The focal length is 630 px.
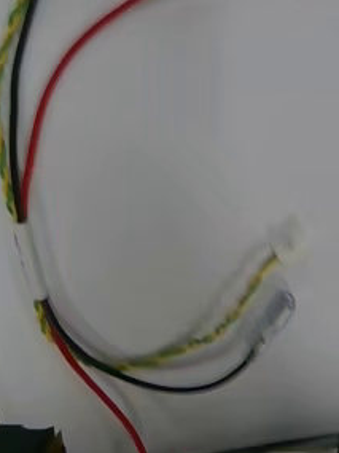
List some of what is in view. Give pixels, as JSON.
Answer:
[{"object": "cable", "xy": [15, 109]}]

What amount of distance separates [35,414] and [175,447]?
0.144 feet

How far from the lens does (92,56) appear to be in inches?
5.88

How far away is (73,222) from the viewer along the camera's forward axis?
17.1cm

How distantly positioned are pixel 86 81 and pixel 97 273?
0.054 meters

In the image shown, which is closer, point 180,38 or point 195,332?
point 180,38

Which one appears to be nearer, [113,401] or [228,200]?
[228,200]

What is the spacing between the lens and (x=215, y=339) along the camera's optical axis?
183 millimetres

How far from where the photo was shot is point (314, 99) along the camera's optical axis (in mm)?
149

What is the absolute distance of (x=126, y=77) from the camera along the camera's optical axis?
0.151 metres

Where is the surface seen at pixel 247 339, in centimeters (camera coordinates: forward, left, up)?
(18.2, -2.2, -3.1)

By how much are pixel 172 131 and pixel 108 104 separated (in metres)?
0.017

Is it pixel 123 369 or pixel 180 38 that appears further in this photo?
pixel 123 369

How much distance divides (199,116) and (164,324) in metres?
0.062

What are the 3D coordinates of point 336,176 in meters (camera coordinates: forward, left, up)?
(0.157, -0.042, 0.013)

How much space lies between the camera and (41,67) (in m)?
0.152

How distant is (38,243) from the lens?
6.88 inches

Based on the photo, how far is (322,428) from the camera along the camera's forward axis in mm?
194
